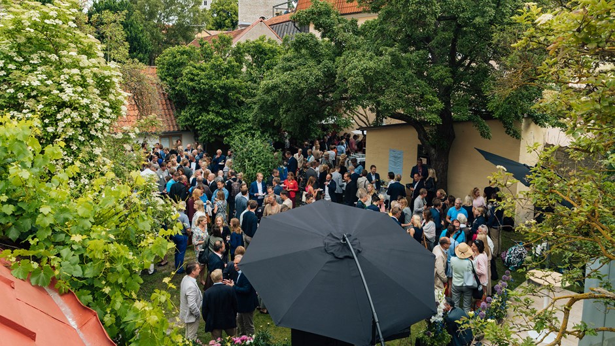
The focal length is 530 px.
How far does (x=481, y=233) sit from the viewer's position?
32.0ft

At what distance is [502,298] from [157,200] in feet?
18.0

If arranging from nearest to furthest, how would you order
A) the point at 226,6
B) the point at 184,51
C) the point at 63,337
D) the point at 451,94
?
the point at 63,337 → the point at 451,94 → the point at 184,51 → the point at 226,6

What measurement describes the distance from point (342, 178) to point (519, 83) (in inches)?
388

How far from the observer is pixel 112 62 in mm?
10406

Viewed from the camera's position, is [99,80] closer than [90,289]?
No

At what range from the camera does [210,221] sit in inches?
508

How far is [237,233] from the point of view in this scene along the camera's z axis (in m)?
10.5

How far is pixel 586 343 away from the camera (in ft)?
25.7

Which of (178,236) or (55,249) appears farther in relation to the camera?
(178,236)

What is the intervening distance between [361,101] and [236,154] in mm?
4511

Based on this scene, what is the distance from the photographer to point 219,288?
7754mm

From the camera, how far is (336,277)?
5598 mm

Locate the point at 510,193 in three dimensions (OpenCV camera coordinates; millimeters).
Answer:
(2482, 248, 6508)

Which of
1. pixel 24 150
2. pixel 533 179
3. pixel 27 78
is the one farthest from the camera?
pixel 27 78

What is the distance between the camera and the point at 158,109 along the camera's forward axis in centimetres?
2219

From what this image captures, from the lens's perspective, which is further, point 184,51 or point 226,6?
point 226,6

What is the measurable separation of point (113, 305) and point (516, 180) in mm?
4104

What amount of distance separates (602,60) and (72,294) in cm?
587

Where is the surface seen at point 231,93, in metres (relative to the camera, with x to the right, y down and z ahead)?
(-3.16, -3.34, 22.27)

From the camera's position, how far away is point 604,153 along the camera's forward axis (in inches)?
213

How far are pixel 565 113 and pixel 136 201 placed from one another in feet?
14.1

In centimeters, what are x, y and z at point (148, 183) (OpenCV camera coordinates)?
(-210, 14, 707)
